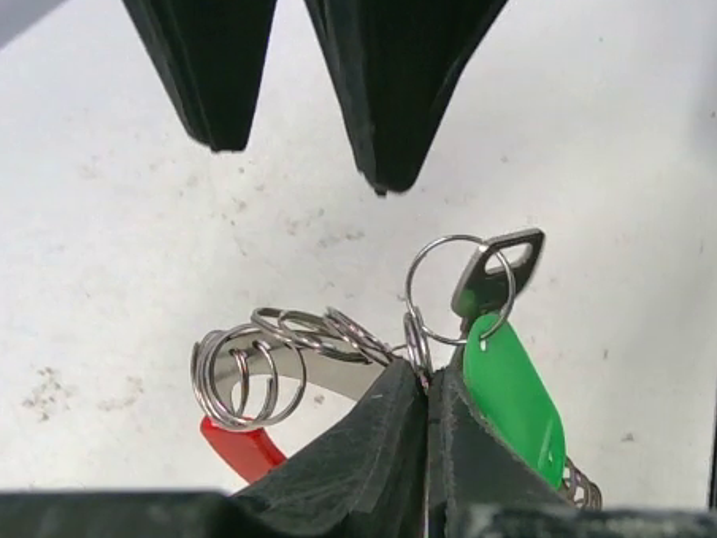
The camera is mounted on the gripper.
Estimate depth: the spot at pixel <91, 342>. [cm] Just the number.
42.7
Estimate depth: the spot at pixel <270, 81>. [cm] Just the number.
60.4
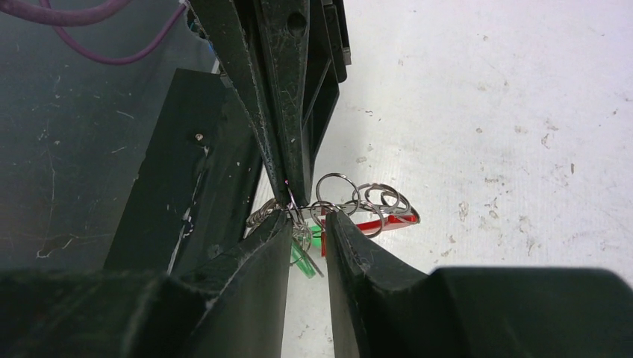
Estimate depth: the spot at pixel <116, 91>. [cm] Just the number.
40.1
Estimate depth: the spot at pixel <288, 218>. [cm] Just the number.
14.4
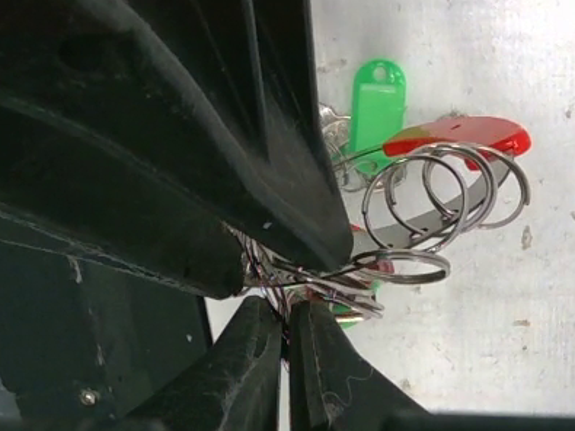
Estimate depth: the spot at pixel <95, 131>. [cm] Just the number.
7.7
Estimate depth: the spot at pixel <288, 169>. [cm] Just the number.
11.3
